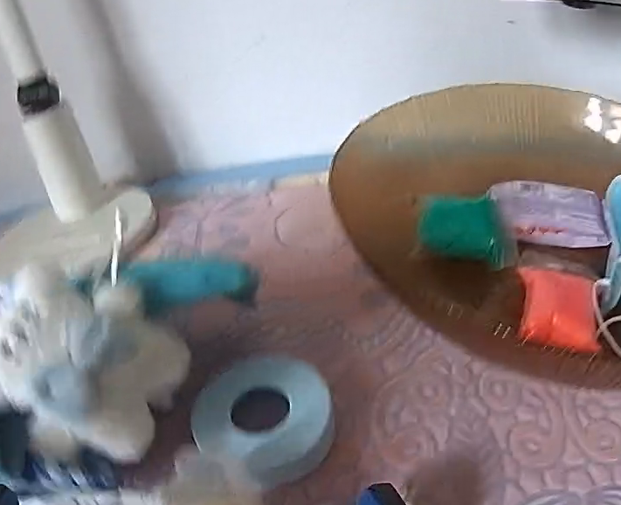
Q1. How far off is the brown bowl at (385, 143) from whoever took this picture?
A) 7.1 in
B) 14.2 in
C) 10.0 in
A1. B

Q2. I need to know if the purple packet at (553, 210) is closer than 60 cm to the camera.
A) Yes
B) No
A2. A

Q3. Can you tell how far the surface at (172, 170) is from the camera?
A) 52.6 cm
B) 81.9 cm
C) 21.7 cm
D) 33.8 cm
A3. A

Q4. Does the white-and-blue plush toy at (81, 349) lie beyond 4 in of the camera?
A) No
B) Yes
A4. B

